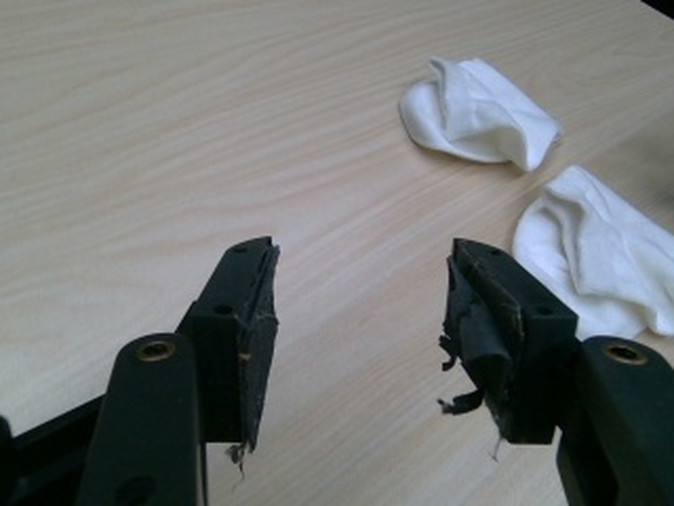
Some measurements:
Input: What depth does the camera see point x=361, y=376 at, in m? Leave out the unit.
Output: 0.177
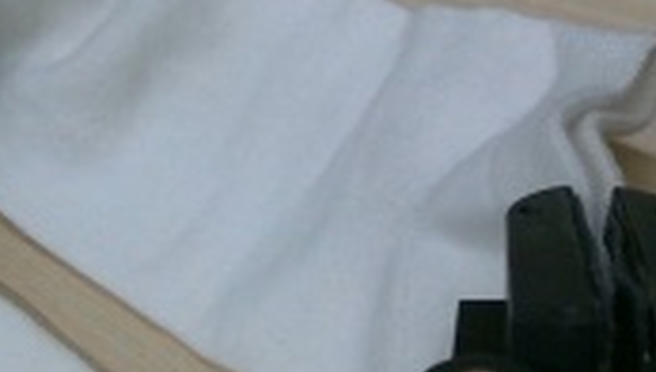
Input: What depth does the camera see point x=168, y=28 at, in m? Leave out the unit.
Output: 0.193
